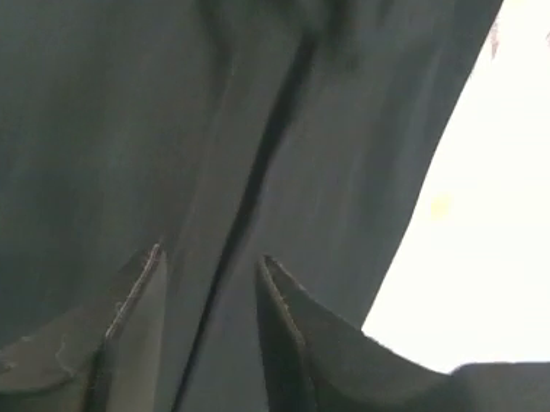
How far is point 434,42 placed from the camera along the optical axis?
0.272 meters

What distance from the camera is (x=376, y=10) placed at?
0.238m

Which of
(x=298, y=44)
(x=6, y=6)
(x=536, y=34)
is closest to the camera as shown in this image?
(x=6, y=6)

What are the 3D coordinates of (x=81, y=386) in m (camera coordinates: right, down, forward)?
(-0.022, 0.021, 0.064)

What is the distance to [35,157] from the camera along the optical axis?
0.174m

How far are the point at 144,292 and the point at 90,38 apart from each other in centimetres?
9.7

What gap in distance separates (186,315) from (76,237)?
6.8 centimetres

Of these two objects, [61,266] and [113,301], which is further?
[61,266]

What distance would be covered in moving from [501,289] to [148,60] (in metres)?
0.351

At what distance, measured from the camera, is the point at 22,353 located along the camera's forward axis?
77mm

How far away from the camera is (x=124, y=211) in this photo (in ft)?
0.667

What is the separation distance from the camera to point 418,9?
10.05 inches

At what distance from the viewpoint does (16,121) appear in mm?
166

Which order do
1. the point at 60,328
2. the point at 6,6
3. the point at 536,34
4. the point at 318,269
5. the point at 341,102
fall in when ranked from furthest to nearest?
the point at 536,34, the point at 318,269, the point at 341,102, the point at 6,6, the point at 60,328

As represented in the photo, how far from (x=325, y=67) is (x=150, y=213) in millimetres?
92

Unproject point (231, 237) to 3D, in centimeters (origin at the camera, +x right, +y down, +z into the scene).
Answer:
(-1.9, 1.3, 23.8)

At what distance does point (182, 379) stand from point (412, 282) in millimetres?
160

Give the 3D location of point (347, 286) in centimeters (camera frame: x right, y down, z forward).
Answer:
(3.8, 4.3, 31.0)

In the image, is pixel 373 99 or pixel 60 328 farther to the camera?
pixel 373 99

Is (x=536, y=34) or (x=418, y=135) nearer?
(x=418, y=135)

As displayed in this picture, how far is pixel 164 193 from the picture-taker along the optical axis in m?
0.212

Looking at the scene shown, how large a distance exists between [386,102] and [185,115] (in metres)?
0.105

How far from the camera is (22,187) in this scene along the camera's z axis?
17.5cm
